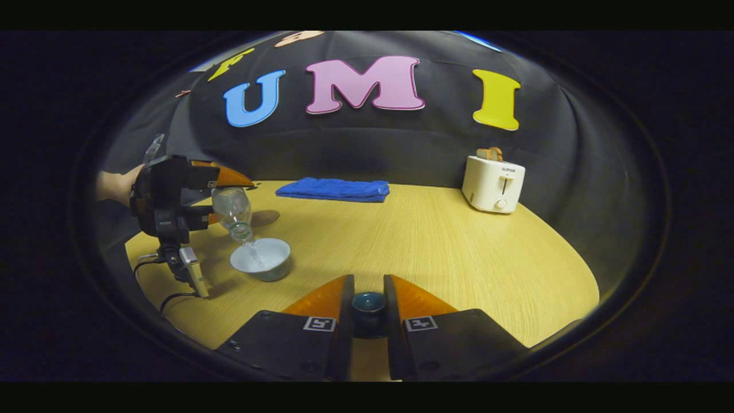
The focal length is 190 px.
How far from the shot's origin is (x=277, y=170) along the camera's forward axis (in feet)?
2.366

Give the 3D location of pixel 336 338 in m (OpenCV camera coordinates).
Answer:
(-0.012, 0.054, 0.065)

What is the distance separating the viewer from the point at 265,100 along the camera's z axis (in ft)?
1.603

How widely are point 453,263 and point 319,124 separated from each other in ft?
2.012

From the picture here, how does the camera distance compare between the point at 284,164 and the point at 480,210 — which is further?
the point at 284,164

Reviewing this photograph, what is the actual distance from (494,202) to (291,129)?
28.37 inches

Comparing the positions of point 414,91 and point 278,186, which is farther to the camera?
point 278,186

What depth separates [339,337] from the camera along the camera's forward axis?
66mm

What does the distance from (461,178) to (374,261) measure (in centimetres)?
51.1

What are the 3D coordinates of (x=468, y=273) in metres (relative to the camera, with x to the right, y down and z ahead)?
(0.160, 0.086, 0.252)

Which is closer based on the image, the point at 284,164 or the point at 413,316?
the point at 413,316

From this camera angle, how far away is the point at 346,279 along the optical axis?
140mm

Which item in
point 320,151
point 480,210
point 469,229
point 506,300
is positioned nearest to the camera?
point 506,300

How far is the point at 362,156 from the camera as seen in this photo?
615 mm

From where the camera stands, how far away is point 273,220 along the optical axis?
1.389 feet

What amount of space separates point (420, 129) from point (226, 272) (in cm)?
64.7

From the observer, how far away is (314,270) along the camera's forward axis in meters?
0.271

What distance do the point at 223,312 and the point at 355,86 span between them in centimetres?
68.6

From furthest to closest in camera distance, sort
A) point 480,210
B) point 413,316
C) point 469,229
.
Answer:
point 480,210, point 469,229, point 413,316

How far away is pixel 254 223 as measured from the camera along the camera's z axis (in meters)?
0.414

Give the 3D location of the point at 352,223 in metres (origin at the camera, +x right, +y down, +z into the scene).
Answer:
(-0.025, -0.002, 0.411)

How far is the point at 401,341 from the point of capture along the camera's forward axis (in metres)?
0.065

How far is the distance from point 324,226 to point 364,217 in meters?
0.099
